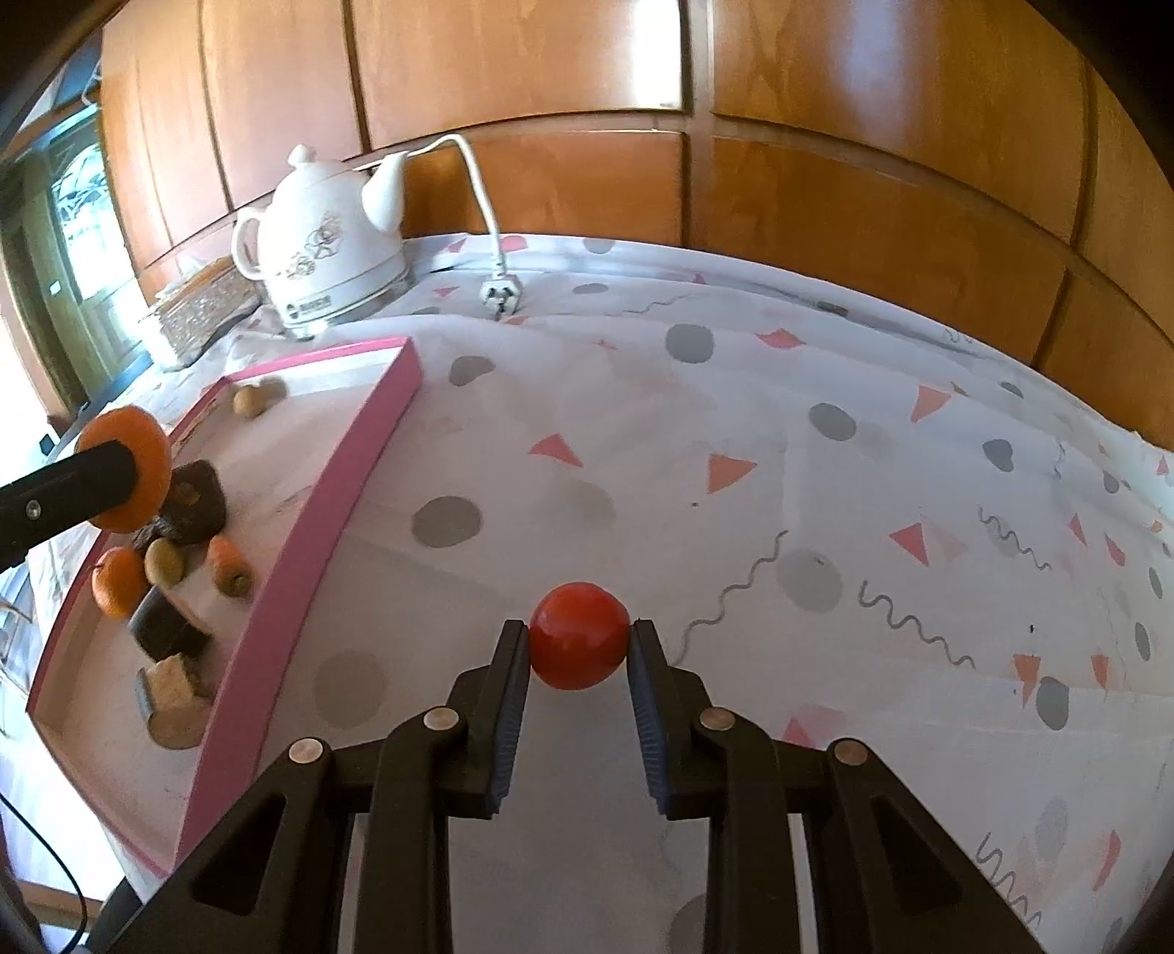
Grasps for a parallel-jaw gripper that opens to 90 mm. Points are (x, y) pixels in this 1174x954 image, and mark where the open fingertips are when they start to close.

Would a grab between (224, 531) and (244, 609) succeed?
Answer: Yes

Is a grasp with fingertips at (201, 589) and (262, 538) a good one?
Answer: Yes

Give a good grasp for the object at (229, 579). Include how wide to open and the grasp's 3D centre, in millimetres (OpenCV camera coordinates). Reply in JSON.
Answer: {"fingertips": [[203, 587], [266, 543]], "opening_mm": 42, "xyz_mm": [-161, 26, 167]}

